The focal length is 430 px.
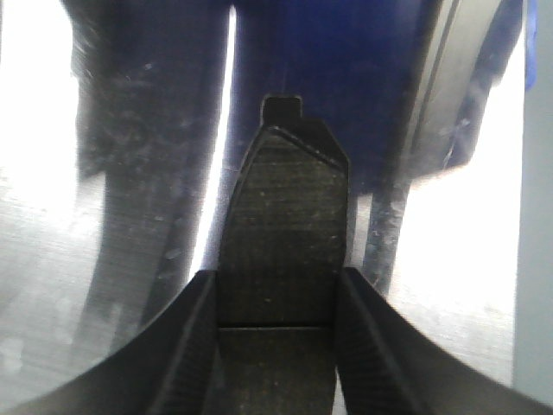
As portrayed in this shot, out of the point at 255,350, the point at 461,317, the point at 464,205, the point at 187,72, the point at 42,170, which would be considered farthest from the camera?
the point at 187,72

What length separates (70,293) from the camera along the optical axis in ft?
0.916

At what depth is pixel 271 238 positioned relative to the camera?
0.386 ft

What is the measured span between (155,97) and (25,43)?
12.8cm

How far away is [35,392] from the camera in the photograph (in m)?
0.259

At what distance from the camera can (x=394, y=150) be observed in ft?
0.986

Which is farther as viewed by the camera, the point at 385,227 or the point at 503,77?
the point at 503,77

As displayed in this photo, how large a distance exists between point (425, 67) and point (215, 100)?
0.525 ft

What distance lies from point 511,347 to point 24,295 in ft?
0.996

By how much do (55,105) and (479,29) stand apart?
1.086ft

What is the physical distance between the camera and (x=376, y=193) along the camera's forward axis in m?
0.291

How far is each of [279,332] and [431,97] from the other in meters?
0.247

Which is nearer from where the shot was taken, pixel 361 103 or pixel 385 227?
pixel 385 227

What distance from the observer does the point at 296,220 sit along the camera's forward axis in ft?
0.383

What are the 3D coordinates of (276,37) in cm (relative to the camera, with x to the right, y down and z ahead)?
(0.2, -12.5, 34.2)

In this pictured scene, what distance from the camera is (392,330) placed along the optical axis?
0.086m

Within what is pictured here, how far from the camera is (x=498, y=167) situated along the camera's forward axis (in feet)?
0.951

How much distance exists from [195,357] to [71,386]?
3.0 cm

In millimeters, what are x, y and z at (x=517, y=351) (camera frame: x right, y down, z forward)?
(142, 93, 253)

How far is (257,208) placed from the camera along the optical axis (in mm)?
116

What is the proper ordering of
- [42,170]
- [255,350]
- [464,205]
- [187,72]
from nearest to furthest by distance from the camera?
[255,350] → [464,205] → [42,170] → [187,72]

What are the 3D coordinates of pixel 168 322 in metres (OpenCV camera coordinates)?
(-0.023, 0.028, 0.094)

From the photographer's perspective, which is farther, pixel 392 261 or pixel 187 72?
pixel 187 72
